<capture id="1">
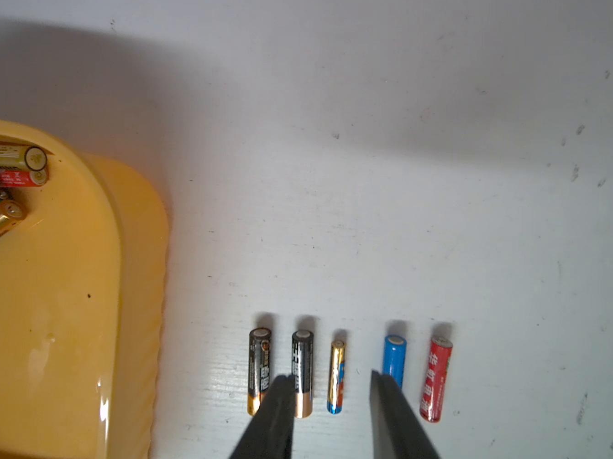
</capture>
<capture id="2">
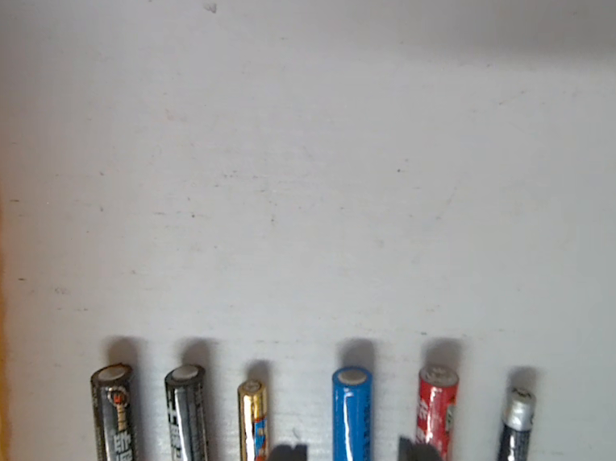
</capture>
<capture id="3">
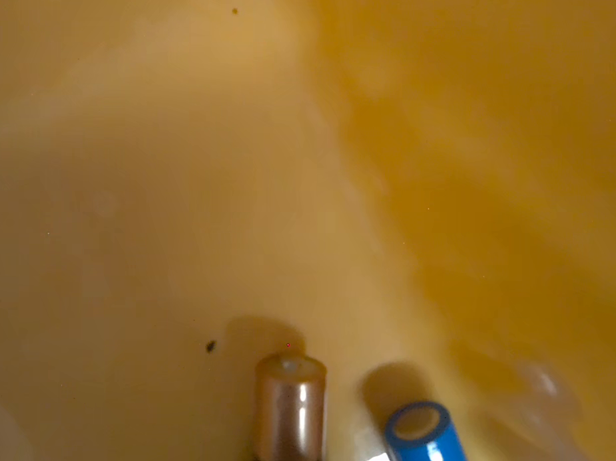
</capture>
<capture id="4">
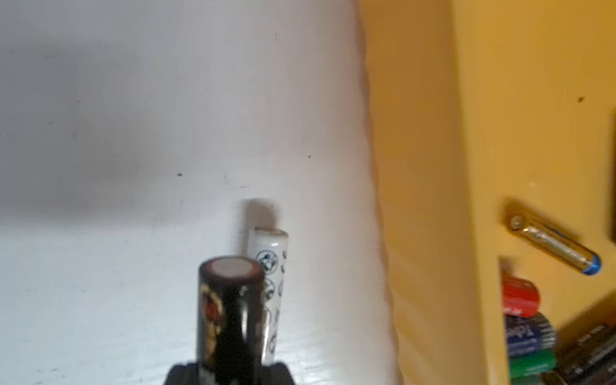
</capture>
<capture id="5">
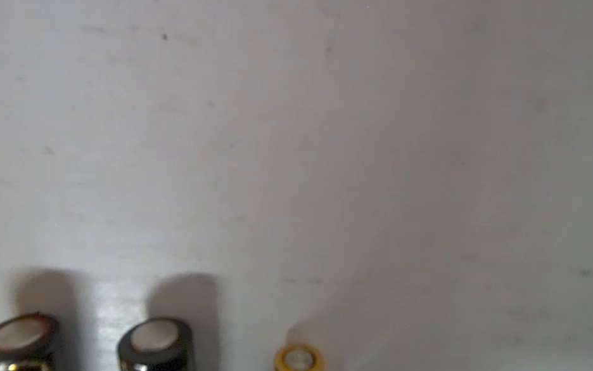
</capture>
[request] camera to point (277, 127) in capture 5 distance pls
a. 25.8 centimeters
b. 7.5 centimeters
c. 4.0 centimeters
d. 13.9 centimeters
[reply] b
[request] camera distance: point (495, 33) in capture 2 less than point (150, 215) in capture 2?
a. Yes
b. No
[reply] a
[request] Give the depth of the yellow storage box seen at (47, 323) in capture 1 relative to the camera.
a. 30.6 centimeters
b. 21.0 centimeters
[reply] b
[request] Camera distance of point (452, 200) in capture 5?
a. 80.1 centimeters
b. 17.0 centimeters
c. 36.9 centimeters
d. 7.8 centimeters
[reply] d
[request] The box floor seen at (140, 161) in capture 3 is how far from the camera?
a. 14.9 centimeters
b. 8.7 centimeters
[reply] b
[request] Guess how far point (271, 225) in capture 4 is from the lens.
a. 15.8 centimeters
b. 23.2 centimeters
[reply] a
